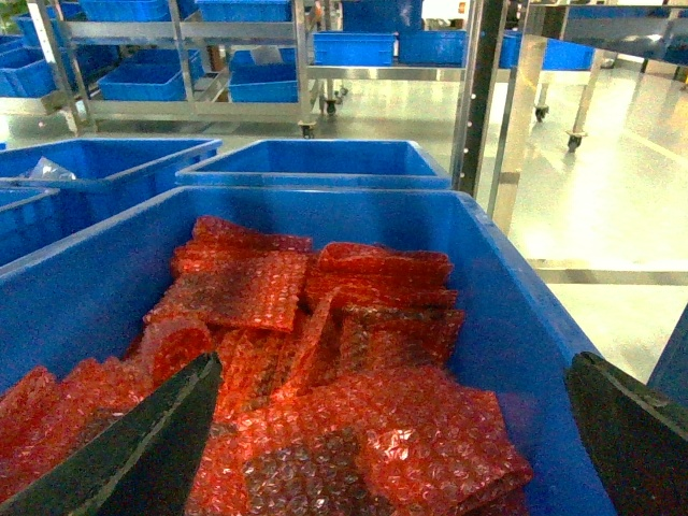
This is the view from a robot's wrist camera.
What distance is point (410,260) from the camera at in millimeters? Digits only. 433
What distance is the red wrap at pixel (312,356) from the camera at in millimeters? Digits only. 322
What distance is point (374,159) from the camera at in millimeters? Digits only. 954
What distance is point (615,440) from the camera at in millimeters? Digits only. 84
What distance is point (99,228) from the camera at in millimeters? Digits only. 361
